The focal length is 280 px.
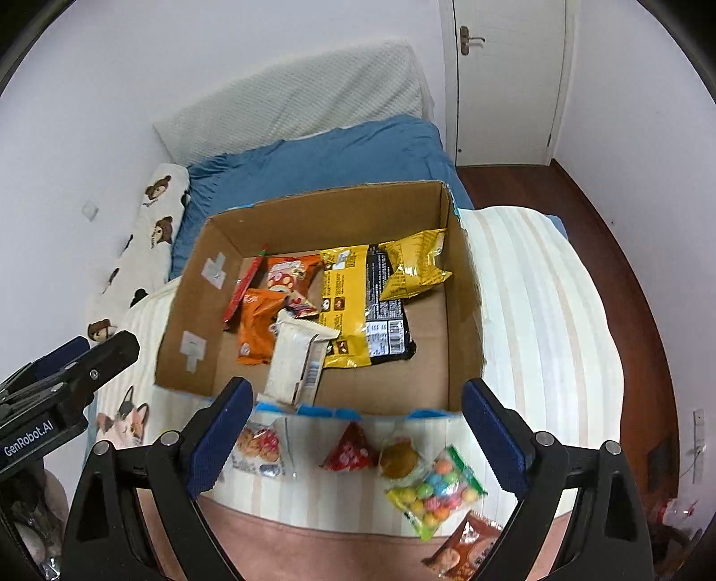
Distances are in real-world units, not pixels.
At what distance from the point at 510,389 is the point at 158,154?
1.849 metres

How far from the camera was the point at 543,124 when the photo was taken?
1.315 m

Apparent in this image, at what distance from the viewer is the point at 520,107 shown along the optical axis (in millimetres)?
1223

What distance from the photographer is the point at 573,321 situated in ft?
0.996

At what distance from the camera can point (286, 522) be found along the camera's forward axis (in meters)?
0.240

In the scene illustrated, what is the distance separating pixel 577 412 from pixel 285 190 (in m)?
1.103

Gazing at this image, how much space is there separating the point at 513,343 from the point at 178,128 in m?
1.762

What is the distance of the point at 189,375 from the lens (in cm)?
25.2

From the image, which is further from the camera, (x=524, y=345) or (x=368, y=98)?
(x=368, y=98)

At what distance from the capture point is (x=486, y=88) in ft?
3.716

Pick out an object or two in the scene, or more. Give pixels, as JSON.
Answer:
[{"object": "box", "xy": [466, 313]}]

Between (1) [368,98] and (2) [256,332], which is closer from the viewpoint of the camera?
(2) [256,332]

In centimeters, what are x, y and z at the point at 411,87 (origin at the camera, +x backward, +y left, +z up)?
(-102.5, -23.6, 104.4)

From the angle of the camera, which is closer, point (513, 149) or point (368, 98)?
point (368, 98)

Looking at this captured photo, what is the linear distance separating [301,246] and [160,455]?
349mm

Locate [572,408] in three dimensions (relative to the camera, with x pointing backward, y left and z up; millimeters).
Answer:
(-259, -268, -136)

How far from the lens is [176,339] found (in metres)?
0.240

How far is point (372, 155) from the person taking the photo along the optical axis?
0.979 meters
